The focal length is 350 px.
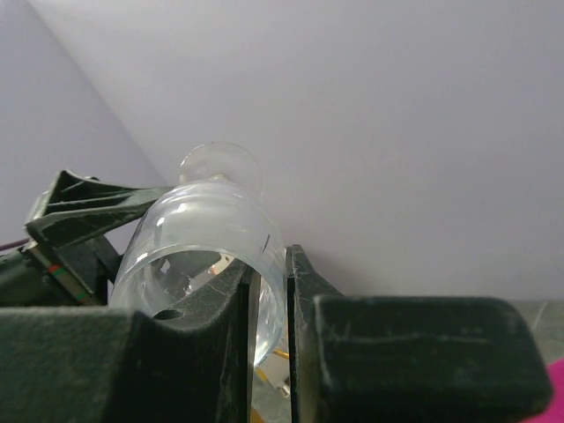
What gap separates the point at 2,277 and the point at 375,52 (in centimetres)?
46.7

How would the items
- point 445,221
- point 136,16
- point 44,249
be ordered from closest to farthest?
point 44,249 < point 445,221 < point 136,16

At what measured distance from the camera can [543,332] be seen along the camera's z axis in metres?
0.510

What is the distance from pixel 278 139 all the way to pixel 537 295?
19.86 inches

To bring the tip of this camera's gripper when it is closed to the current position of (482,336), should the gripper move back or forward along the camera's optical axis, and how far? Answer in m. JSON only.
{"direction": "back", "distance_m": 0.117}

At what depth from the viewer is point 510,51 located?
15.59 inches

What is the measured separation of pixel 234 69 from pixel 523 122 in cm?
43.2

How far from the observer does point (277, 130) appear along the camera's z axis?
61.4cm

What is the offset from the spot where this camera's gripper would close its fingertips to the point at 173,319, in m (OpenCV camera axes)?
(-0.020, 0.005, -0.080)

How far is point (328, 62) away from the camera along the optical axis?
1.651 ft

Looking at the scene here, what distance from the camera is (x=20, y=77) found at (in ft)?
2.145

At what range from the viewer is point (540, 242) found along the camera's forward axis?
508 mm

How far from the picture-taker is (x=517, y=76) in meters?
0.406

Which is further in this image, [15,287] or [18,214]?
[18,214]

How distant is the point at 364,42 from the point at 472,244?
0.359 m

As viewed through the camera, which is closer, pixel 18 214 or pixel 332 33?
pixel 332 33

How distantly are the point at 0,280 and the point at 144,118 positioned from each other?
592mm

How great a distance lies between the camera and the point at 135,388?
0.098 feet

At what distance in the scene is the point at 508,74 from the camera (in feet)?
1.343

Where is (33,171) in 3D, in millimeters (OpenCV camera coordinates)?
(-478, -70, 640)

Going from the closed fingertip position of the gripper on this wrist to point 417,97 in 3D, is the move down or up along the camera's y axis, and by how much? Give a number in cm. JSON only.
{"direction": "up", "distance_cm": 17.0}

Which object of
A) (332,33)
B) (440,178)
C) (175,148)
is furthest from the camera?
(175,148)

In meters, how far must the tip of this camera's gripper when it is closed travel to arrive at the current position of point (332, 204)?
0.510

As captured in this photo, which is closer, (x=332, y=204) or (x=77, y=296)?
(x=77, y=296)

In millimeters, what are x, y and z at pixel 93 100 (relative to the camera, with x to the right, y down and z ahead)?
(-424, -235, 748)

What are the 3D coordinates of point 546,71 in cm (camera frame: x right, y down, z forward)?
(29.5, -15.6, 39.1)

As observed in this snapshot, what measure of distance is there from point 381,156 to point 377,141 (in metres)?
0.026
